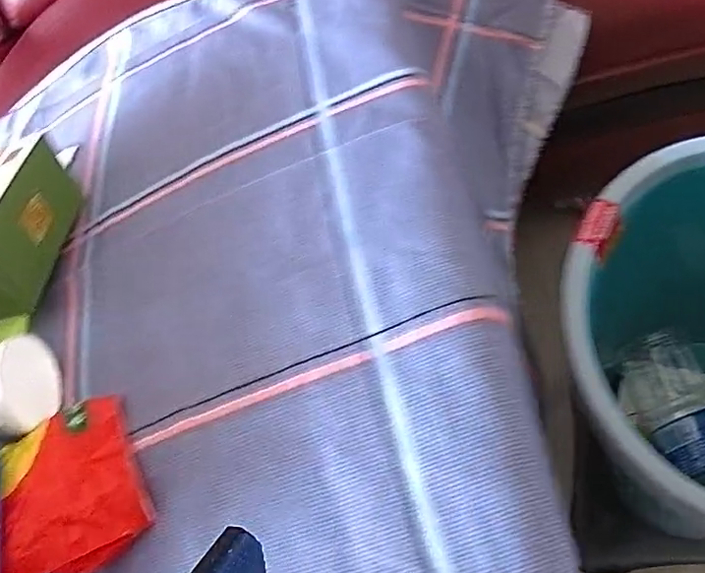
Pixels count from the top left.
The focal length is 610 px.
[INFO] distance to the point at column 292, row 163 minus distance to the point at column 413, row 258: 5.7 cm
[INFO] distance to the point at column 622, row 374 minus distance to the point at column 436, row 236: 16.7 cm
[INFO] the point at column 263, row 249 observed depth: 29.6 cm
